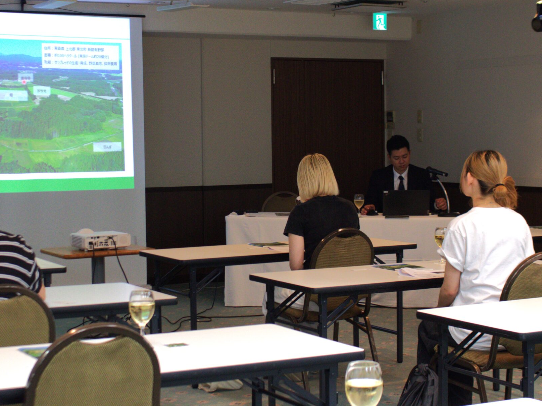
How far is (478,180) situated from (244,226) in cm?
362

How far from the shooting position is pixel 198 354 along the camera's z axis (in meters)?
2.62

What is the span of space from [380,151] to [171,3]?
3.75 m

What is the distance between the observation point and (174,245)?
902 centimetres

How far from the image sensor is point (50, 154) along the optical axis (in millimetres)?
7658

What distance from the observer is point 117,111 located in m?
7.87

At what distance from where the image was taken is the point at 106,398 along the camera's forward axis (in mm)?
2246

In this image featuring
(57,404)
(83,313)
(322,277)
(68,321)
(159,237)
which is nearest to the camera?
(57,404)

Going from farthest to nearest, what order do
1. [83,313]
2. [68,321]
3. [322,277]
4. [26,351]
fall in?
[68,321] → [322,277] → [83,313] → [26,351]

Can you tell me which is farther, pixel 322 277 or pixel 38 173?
pixel 38 173

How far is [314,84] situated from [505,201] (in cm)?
615

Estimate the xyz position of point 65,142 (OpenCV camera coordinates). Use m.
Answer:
(-1.87, -0.55, 7.70)

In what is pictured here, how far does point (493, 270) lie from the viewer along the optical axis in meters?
3.69

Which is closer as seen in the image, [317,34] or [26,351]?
[26,351]

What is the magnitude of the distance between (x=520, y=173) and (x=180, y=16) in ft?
12.3

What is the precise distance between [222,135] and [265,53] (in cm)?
107

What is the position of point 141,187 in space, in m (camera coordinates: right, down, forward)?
(-1.22, -0.15, 8.02)

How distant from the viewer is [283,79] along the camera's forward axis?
9562 mm

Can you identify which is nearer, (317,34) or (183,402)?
(183,402)

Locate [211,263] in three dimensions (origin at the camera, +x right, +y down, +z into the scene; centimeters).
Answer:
(-35, 35, 495)

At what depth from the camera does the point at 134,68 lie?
7.89 meters

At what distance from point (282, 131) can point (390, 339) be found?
3897 millimetres

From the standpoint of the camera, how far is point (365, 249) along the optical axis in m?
4.91
